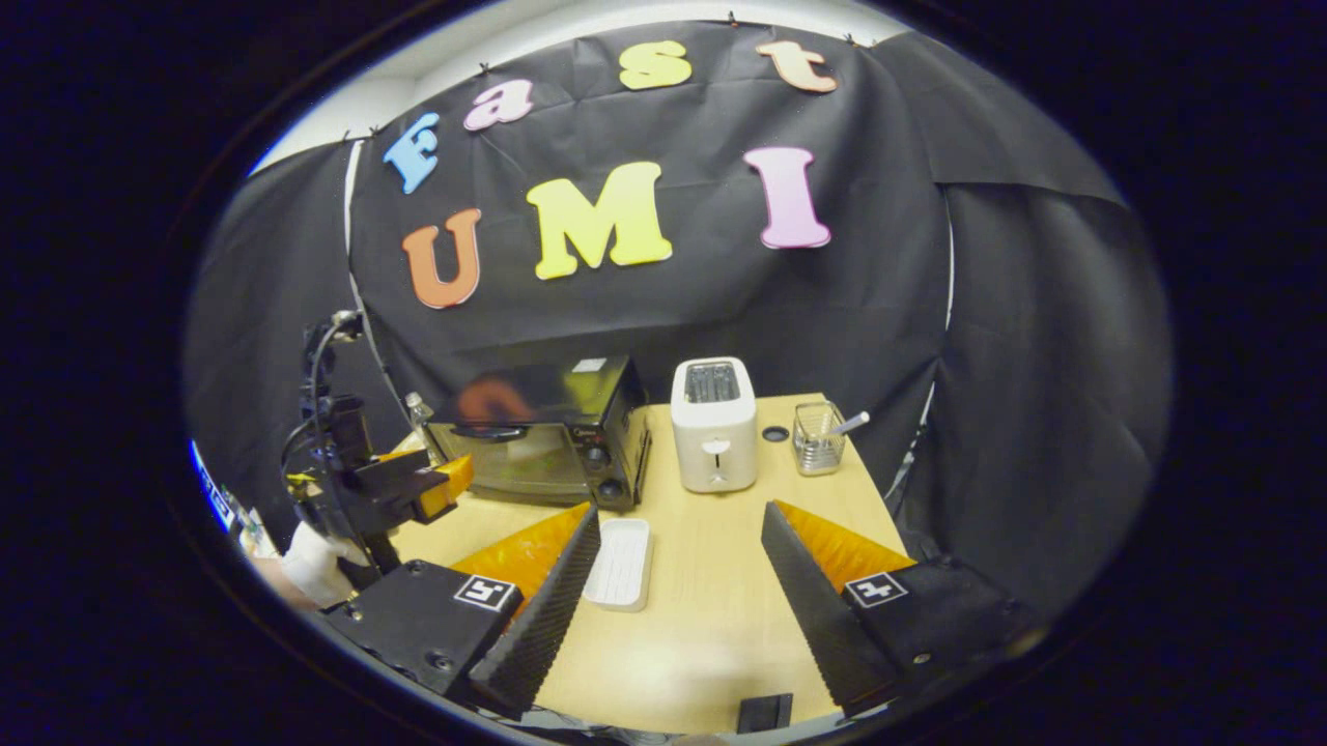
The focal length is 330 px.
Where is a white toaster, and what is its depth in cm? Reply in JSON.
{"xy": [711, 381], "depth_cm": 53.9}
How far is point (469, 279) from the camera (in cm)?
78.4
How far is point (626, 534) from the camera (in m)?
0.43
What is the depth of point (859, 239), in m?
0.65
